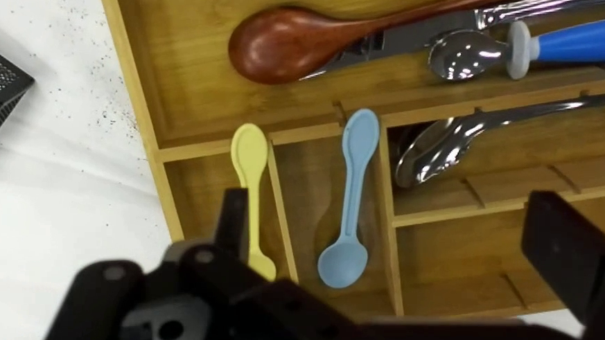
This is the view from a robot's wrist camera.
I'd like the distance from the camera to the yellow spoon @ x=251, y=172. Measure in m. Round it.
0.28 m or so.
What's the distance from my viewpoint to the wooden spoon @ x=281, y=46 (m)? Round it.
It's about 0.26 m away.
For this image, determine the depth of the light blue plastic spoon @ x=349, y=205. Measure in m. Round it.
Approximately 0.29 m.
The blue handle @ x=601, y=40 or the spot at pixel x=40, y=9, farther from camera?
Probably the spot at pixel x=40, y=9.
Compute the depth of the spot at pixel x=529, y=228 in camera coordinates. Measure in m. Round it.
Around 0.16 m.
The spot at pixel x=454, y=182 is how far from the camera (m)? Round it.
The depth is 0.32 m.
Work out how far the spot at pixel x=71, y=104 is from the camera's viewpoint. Measure in m. Round it.
Looks like 0.41 m.
